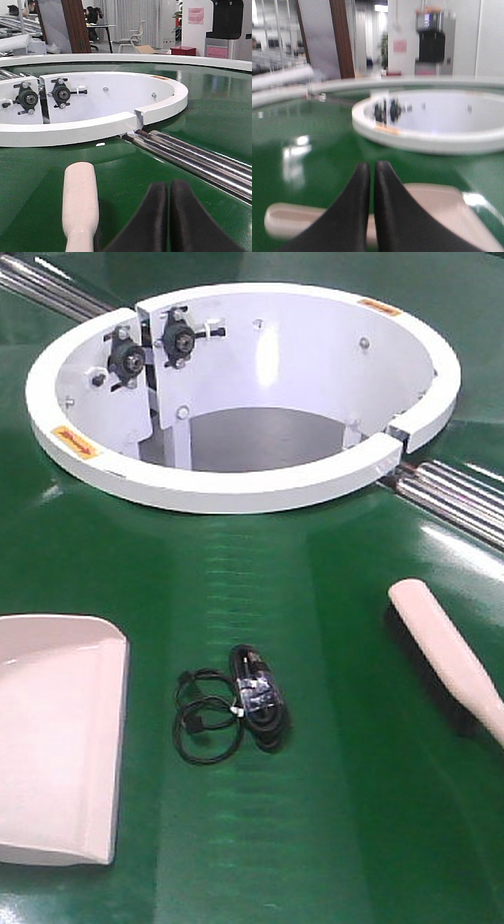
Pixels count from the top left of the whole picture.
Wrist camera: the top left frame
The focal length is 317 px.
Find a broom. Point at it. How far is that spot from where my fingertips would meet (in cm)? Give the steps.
Where the fingertips would meet: at (166, 203), depth ≈ 12.0 cm
Broom: at (80, 207), depth ≈ 33.9 cm
Forward = object depth - fingertip depth = 33.9 - 12.0 = 21.9 cm
Right of the fingertips ≈ -9.2 cm
Down from the fingertips ≈ 5.9 cm
Straight-line distance = √(forward² + right² + down²) = √(21.9² + (-9.2)² + 5.9²) = 24.5 cm
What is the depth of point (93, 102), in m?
1.166
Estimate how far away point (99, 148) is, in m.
0.622
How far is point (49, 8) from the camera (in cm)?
213.8
